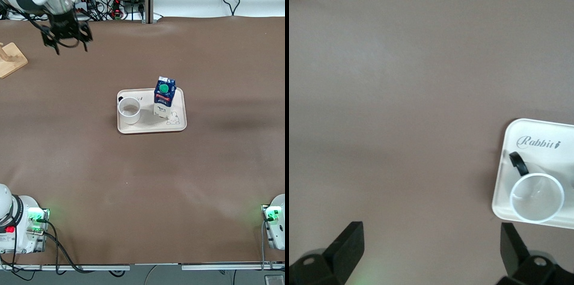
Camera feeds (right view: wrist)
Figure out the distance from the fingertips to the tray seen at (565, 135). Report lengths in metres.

0.405

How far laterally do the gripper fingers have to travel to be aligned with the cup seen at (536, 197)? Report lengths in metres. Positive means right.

+0.202

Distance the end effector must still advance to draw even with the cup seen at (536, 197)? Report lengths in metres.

0.326

